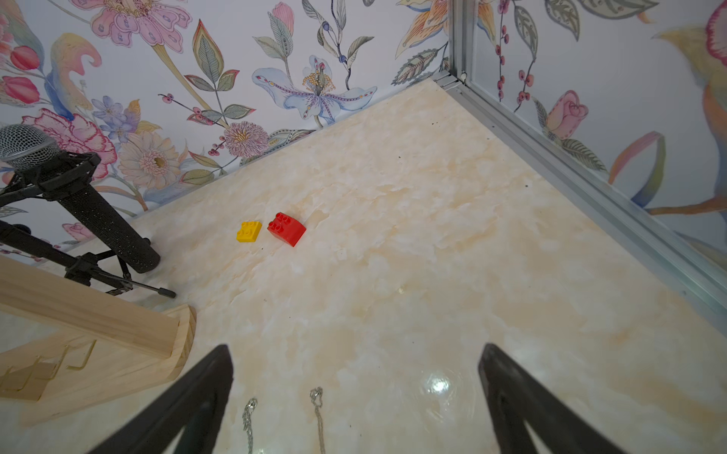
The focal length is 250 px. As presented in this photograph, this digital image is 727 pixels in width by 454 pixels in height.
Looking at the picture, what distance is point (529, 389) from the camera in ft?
0.234

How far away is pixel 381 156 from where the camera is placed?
435 millimetres

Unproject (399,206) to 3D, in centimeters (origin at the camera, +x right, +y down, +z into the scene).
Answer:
(6.3, -1.6, 36.4)

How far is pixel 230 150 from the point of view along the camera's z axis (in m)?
0.546

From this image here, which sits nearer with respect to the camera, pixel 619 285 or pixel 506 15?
pixel 619 285

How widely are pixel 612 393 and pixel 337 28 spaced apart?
0.559 meters

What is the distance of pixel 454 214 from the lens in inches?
12.98

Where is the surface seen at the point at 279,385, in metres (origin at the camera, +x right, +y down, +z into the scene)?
(-0.082, 0.169, 0.274)

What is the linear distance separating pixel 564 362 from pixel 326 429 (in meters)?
0.220

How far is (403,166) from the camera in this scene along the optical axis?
40.6cm

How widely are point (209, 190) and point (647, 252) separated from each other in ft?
2.178

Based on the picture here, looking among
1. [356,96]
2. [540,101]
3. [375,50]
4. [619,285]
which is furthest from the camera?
[356,96]

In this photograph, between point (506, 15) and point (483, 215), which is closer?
point (483, 215)

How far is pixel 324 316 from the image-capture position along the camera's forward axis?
0.997 feet

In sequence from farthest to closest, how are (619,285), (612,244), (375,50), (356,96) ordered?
(356,96) > (375,50) > (612,244) > (619,285)

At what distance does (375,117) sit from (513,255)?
0.345 meters

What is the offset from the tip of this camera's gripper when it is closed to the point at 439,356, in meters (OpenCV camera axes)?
(0.082, 0.075, 0.151)

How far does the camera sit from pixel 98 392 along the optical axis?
1.061ft

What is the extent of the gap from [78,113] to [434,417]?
66.9 centimetres

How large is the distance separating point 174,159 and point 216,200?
0.439 feet

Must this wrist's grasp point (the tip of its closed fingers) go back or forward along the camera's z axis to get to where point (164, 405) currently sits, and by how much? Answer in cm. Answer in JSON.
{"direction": "back", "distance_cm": 2.8}

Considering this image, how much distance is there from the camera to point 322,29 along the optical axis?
445 mm

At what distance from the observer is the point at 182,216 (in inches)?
20.01

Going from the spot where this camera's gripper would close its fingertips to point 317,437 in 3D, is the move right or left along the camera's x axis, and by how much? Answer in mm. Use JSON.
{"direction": "left", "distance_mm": 36}

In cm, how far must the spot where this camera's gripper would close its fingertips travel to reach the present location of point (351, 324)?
20.3

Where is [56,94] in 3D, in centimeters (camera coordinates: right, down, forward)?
(-48.3, -18.6, 40.9)

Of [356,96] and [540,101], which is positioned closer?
[540,101]
